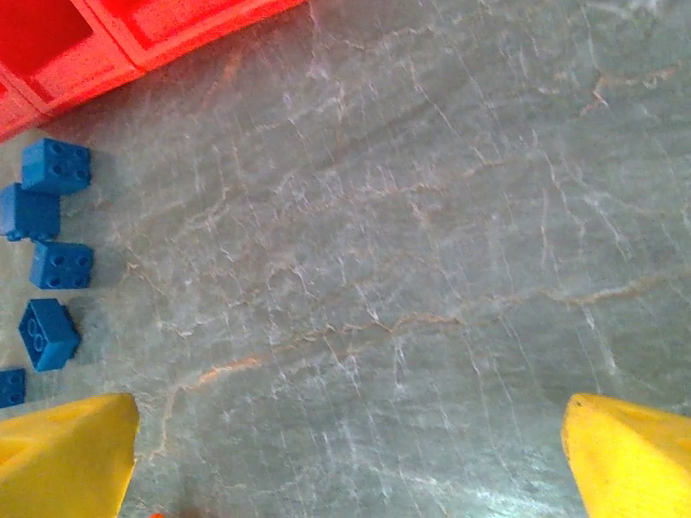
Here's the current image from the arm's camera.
Input: If someone blew on the blue plastic brick at (51,339) from the side facing the middle of the photo, which way would it drift in the image, left or right?
Output: left
Input: If the blue plastic brick at (51,339) were slid right in the camera's view with the gripper held still, would the two get closer?
Output: yes
